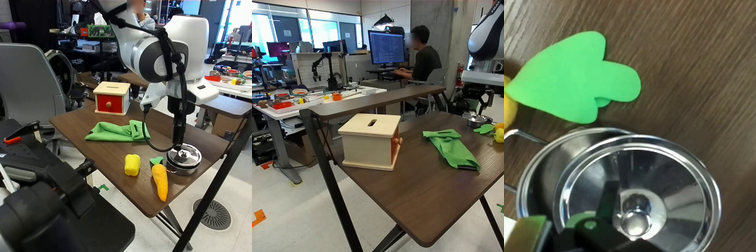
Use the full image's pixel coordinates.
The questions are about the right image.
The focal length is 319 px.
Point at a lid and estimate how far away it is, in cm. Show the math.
Location: (675, 181)
Endpoints: (567, 168), (720, 215)
Apparent size = sqrt((720 - 567)**2 + (215 - 168)**2) = 160 px
Actual size ~ 9.2 cm
Distance = focal length * actual size / apparent size = 319 * 9.2 / 160 = 18.3 cm
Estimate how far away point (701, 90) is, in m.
0.20
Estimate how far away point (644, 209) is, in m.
0.18
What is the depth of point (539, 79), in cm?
16.4
